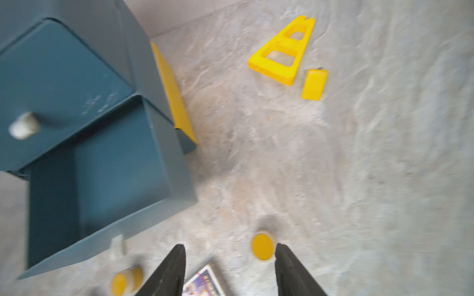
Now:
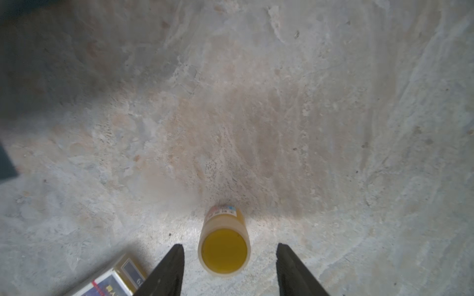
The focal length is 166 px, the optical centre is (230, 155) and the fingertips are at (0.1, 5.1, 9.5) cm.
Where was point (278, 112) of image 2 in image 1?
[283, 178]
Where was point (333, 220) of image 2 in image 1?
[333, 238]
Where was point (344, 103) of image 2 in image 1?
[319, 169]
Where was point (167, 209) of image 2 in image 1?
[233, 234]
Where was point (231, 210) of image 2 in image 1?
[265, 231]
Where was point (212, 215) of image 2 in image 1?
[255, 234]
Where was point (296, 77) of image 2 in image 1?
[290, 161]
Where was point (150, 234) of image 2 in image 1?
[224, 250]
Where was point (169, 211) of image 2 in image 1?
[234, 235]
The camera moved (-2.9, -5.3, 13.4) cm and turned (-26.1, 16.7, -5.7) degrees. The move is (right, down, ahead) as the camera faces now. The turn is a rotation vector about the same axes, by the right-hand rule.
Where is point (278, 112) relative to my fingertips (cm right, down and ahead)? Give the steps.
Same point in image 1: (283, 178)
Lens distortion: small
Without the rotation = (283, 178) rotated by (26.1, -16.7, 5.7) degrees = (235, 103)
Disparity in x = 235 - 278 = -43 px
Pixels from centre = 235 - 230 = 5 px
Depth = (focal length * move right - pixels from centre * move ahead) / disparity = (166 * (-2.9) - 5 * 13.4) / (-43) = (-481.4 - 67) / (-43) = -548.4 / (-43) = 12.8 cm
Right of the camera ~ 3.6 cm
Down from the camera ~ -3.0 cm
From the fingertips = (right, down, depth) - fingertips = (3.6, -3.0, 12.8) - (0.1, 5.1, 9.5) = (3.5, -8.1, 3.3) cm
Would closing now pinch that exact spot? no
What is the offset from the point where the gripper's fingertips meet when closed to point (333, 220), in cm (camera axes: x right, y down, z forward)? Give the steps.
Same point in image 1: (333, 238)
Lens distortion: small
Without the rotation = (333, 238) rotated by (26.1, -16.7, 5.7) degrees = (264, 157)
Disparity in x = 264 - 333 = -69 px
Pixels from centre = 264 - 230 = 34 px
Depth = (focal length * move right - pixels from centre * move ahead) / disparity = (166 * (-2.9) - 34 * 13.4) / (-69) = (-481.4 - 455.6) / (-69) = -937 / (-69) = 13.6 cm
Right of the camera ~ 8.5 cm
Down from the camera ~ 5.0 cm
From the fingertips = (right, down, depth) - fingertips = (8.5, 5.0, 13.6) - (0.1, 5.1, 9.5) = (8.4, -0.1, 4.1) cm
Would closing now pinch that exact spot? no
